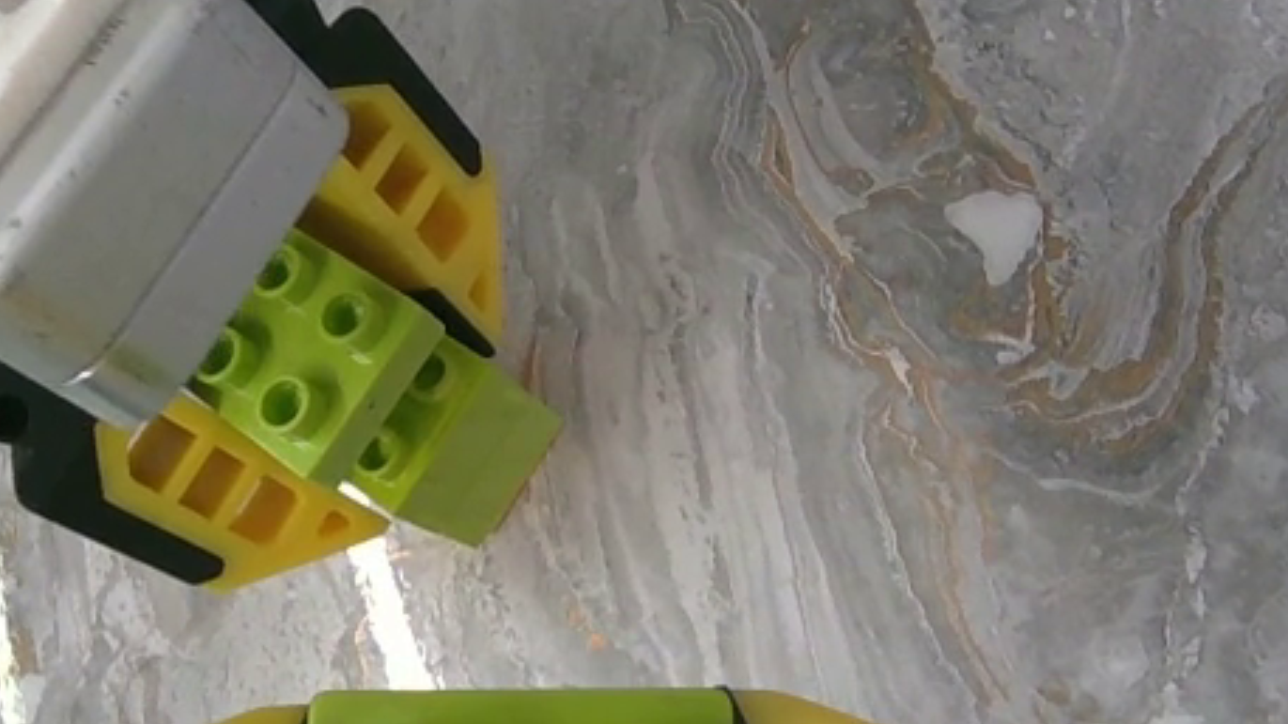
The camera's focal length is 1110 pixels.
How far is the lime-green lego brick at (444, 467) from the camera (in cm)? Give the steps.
Physical span ≈ 3.1 cm
Opposite edges: (410, 519), (507, 374)
Span in the image = √((507 - 410)² + (519 - 374)²) = 174 px
Distance from the camera = focal length · physical span / span in the image = 1110 · 3.1 / 174 = 19.8 cm
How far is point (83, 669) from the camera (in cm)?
30.0
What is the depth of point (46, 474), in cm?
15.9
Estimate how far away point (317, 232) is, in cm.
18.5
